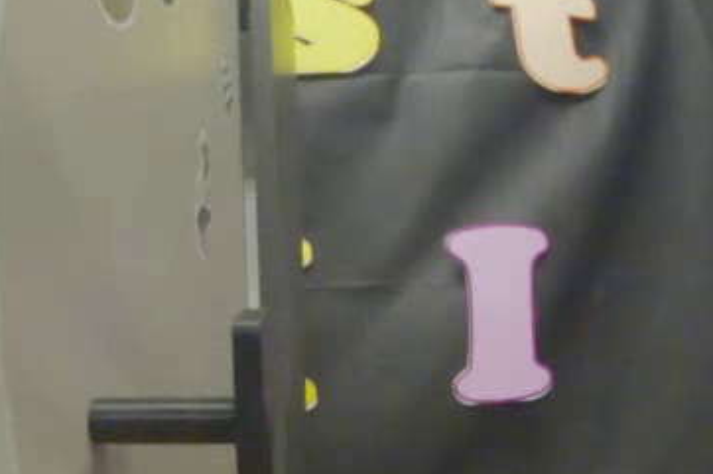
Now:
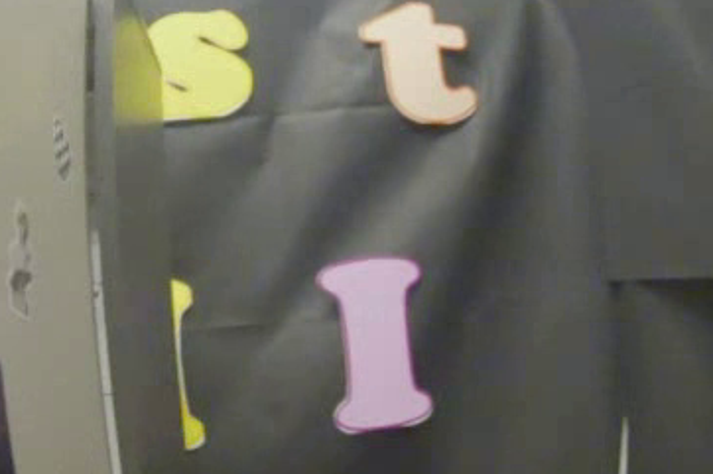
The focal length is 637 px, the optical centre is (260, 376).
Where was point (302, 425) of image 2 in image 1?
[420, 393]
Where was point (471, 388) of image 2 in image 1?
[591, 366]
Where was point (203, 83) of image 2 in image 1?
[328, 38]
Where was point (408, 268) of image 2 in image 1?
[537, 238]
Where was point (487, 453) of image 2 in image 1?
[601, 434]
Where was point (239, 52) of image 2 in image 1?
[365, 8]
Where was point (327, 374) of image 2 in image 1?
[449, 342]
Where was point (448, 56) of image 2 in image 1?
[578, 25]
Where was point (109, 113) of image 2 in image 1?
[265, 53]
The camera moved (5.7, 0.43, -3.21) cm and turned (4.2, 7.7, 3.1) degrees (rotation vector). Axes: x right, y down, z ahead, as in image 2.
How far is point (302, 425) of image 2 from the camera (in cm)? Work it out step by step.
Same point in image 1: (420, 393)
Lens distortion: too large to triangulate
Depth: about 102.5 cm
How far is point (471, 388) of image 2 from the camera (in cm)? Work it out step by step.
Same point in image 1: (591, 366)
Lens distortion: too large to triangulate
Depth: about 101.5 cm
